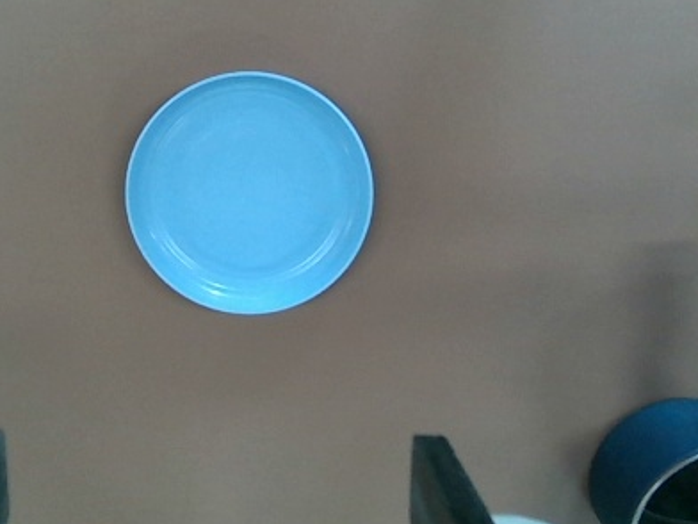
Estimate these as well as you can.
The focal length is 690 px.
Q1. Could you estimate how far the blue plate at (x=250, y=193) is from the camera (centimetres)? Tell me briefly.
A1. I'd estimate 57.7 cm.

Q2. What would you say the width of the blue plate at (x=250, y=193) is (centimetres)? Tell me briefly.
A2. Around 20.1 cm, I'd say.

